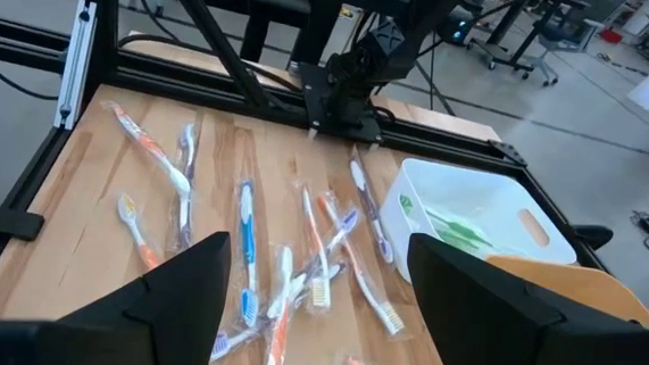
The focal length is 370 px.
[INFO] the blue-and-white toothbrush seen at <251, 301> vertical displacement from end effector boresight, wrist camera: 155 mm down.
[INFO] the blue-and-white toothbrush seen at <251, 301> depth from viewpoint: 325 mm.
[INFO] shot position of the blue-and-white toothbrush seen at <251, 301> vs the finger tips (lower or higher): Lower.
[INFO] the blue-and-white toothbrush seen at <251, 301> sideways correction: 40 mm to the left.
